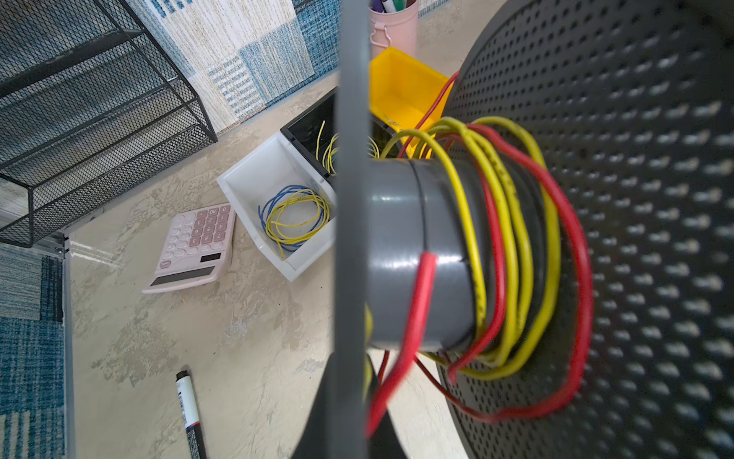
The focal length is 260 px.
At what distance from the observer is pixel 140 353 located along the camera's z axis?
0.383m

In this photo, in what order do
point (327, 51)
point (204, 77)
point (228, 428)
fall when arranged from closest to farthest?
1. point (228, 428)
2. point (204, 77)
3. point (327, 51)

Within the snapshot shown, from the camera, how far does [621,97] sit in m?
0.057

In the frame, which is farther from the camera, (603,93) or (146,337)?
(146,337)

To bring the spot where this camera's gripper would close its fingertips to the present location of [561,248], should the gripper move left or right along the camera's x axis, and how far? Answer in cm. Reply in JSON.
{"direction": "right", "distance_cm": 6.0}

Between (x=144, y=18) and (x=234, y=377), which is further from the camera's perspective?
(x=144, y=18)

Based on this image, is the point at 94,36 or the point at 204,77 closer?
the point at 94,36

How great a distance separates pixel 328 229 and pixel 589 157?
316 millimetres

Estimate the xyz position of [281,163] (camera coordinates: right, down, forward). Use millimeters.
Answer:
(-120, -92, 433)

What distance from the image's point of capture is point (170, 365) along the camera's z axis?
369 mm

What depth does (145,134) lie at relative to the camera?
47.7 cm

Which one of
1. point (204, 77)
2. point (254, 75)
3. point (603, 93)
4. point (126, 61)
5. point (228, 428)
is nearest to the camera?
point (603, 93)

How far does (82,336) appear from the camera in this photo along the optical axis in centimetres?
41.1

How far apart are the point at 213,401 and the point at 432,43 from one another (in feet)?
2.338

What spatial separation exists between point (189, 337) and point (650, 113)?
481 mm

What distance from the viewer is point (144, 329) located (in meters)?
0.398

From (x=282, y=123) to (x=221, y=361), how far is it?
0.409 meters

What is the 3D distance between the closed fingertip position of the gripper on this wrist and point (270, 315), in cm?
31.3

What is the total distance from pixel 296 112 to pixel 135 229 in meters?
0.372

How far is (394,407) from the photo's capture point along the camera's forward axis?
0.999 ft

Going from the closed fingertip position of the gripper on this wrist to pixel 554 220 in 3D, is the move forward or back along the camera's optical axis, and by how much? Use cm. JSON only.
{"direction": "back", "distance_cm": 2.2}

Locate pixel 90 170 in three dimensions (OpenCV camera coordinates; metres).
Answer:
(-0.482, -0.088, 0.472)

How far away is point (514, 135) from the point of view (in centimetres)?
9.1

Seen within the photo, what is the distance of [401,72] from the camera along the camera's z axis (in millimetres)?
455

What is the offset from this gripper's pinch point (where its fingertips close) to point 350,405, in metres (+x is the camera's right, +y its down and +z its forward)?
(0.000, -0.020, -0.049)

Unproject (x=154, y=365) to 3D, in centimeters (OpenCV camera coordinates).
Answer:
(-28.7, 19.6, 37.3)

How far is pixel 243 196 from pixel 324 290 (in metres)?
0.192
